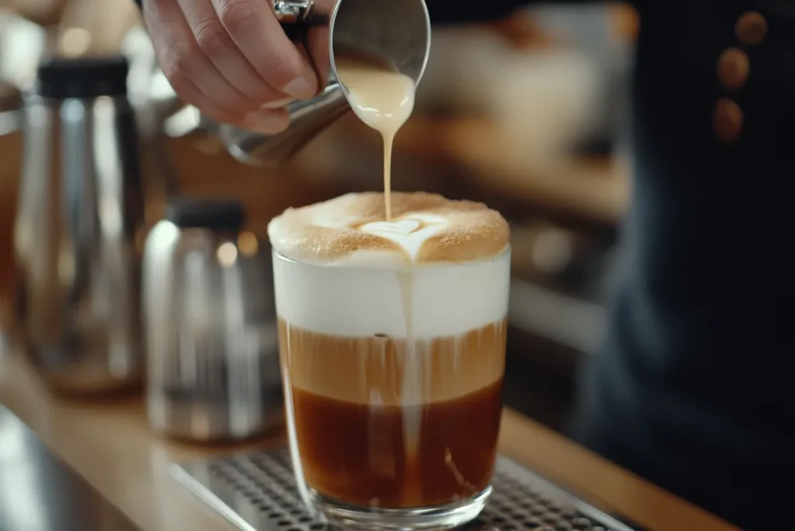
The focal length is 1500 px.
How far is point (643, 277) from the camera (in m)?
0.81
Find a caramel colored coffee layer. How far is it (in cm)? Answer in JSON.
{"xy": [394, 365], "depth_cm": 55.0}
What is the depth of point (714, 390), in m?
0.76
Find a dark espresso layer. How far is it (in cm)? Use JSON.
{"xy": [388, 453], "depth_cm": 56.1}
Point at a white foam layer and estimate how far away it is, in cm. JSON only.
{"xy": [385, 298], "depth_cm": 54.4}
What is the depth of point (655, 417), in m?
0.81
